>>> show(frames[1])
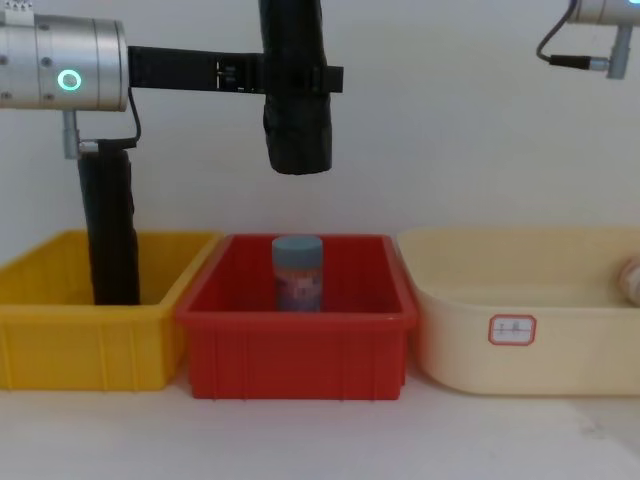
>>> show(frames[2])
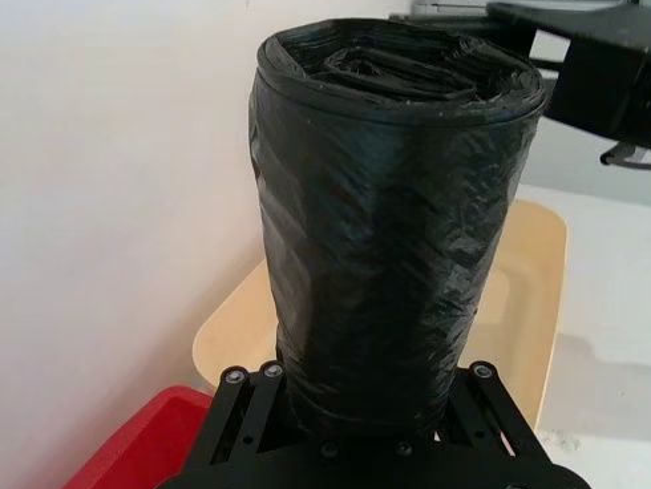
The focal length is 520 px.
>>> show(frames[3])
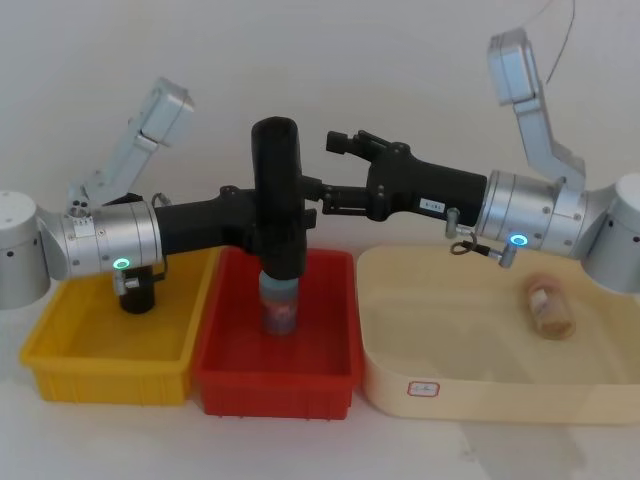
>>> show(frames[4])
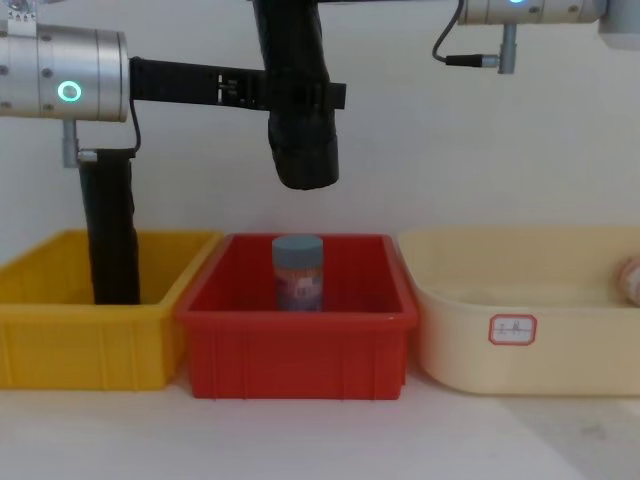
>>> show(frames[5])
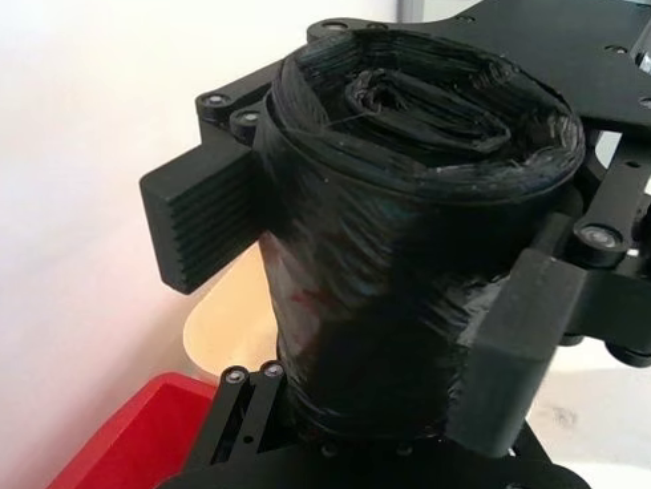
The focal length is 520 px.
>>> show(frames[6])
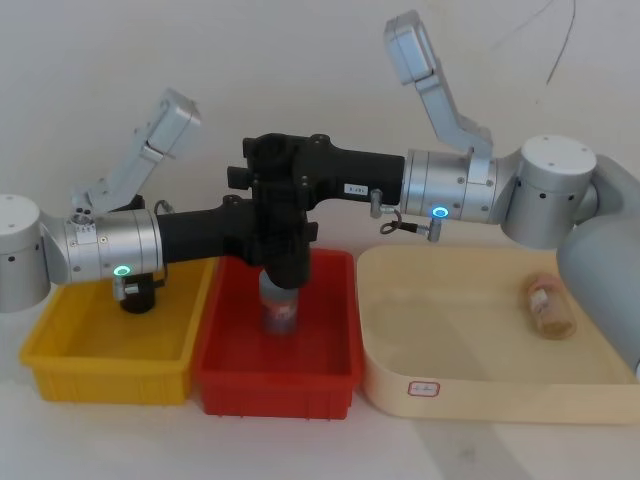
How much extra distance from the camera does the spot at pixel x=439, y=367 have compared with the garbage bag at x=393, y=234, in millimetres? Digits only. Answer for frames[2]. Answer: 27
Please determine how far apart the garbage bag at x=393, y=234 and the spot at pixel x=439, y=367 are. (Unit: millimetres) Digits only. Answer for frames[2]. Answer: 41
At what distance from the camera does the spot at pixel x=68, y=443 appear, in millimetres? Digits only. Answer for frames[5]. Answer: 342
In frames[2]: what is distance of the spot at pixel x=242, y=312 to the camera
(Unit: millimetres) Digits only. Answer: 445
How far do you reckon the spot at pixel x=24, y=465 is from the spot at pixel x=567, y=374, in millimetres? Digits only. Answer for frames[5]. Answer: 393
